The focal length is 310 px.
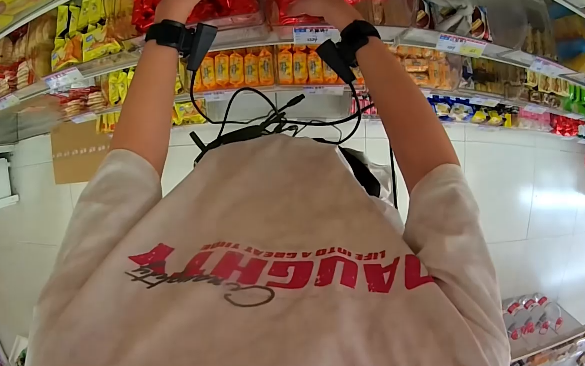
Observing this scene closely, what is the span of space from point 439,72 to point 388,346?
0.780 meters

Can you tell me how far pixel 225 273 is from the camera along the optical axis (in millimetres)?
243

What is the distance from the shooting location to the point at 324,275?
9.92 inches

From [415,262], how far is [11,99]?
0.886 metres

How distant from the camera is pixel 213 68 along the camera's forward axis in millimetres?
755

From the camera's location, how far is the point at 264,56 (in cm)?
75.4

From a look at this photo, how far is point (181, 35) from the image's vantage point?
35.8 centimetres

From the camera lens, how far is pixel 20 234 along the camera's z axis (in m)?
1.452

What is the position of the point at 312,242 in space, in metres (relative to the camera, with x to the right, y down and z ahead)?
(0.020, 0.059, 0.301)

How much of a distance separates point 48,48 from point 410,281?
0.805 meters

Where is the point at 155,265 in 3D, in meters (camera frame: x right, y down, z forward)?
(-0.118, 0.071, 0.241)

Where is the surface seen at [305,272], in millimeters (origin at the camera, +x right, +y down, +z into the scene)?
(12, 77, 260)

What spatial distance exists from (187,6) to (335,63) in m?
0.219

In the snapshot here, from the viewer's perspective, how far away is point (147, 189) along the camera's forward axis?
301mm

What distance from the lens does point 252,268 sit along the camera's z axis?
25.9 cm

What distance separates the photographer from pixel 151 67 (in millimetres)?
333

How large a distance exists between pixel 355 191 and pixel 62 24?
710mm

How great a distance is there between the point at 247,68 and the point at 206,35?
397mm
